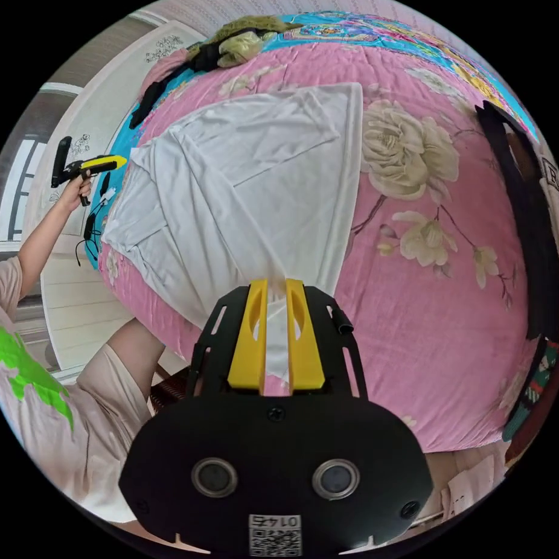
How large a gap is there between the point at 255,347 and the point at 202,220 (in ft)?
0.758

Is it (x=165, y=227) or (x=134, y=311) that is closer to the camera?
(x=165, y=227)

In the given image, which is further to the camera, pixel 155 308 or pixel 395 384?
pixel 155 308

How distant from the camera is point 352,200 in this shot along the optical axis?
174 mm

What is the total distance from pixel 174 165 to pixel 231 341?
39.3 centimetres

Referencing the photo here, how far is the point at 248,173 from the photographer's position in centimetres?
22.3

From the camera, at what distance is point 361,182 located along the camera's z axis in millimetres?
172

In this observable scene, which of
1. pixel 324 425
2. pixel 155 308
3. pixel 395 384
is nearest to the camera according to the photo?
pixel 324 425

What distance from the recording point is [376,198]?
165mm

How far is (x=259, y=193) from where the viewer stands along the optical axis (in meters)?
0.216

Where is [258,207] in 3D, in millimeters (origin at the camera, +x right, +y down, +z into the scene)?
(-28, -97, 215)

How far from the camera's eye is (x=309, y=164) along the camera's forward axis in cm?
19.3

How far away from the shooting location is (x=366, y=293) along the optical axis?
0.171m

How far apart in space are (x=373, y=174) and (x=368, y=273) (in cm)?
12.3

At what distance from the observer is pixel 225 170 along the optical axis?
0.236 m

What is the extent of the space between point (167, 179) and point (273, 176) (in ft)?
0.791

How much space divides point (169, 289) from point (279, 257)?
20.6 centimetres

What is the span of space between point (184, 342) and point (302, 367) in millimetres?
291

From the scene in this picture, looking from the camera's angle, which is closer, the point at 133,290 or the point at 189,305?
the point at 189,305

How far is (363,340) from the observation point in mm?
173

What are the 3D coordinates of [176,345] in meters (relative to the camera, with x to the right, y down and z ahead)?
(-0.206, 0.131, 0.286)

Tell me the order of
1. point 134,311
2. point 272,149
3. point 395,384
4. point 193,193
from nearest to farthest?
point 395,384 < point 272,149 < point 193,193 < point 134,311

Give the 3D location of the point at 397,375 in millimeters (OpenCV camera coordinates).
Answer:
(144, 116, 155)
